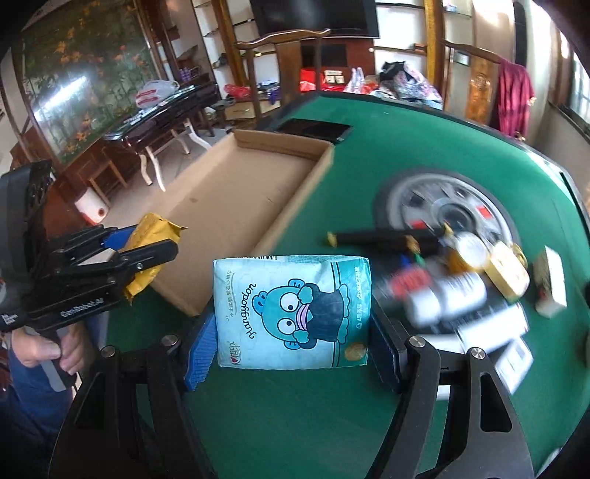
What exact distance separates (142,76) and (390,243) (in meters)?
3.346

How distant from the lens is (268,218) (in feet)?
0.962

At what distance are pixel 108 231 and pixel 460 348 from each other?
0.330 m

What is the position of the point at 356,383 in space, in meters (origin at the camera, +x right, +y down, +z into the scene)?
(0.057, 0.123, 0.163)

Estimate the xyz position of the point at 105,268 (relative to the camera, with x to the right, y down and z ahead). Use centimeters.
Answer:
(-11.4, 1.7, 10.5)

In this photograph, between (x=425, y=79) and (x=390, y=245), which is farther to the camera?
(x=425, y=79)

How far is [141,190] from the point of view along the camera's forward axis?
190.9cm

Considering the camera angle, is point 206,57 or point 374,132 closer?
point 374,132

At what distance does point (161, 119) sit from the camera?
47.36 inches

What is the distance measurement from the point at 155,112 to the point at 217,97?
0.537m

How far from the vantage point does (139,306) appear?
0.772ft

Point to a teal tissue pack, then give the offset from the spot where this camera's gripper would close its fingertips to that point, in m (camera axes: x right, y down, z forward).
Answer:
(291, 313), offset (-0.001, -0.006, -0.038)

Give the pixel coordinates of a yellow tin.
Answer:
(506, 271)

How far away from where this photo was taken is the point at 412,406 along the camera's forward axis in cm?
4.3

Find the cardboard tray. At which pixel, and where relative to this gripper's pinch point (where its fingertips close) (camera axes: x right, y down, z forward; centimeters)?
(236,199), offset (-8.2, -9.8, 20.0)

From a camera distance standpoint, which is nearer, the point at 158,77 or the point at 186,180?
the point at 186,180

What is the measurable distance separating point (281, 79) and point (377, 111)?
52.0cm

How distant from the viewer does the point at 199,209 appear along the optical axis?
0.331m

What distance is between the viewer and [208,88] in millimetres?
1370

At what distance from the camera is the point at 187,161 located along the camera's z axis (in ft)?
6.740
